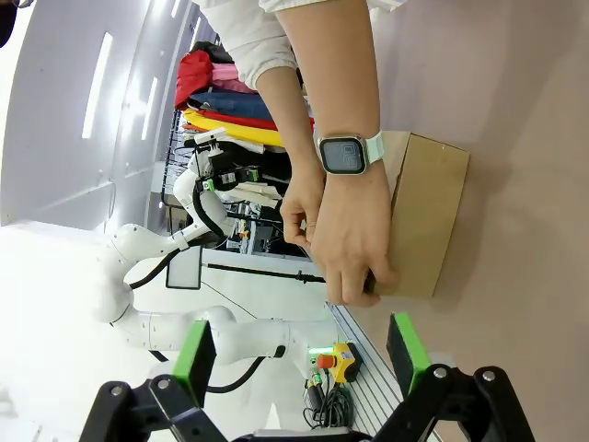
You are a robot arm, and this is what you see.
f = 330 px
measured depth of the surface at (353, 236): 13.2 inches
the surface at (111, 413) distance from lens: 3.1 inches
box (x, y): (428, 212)
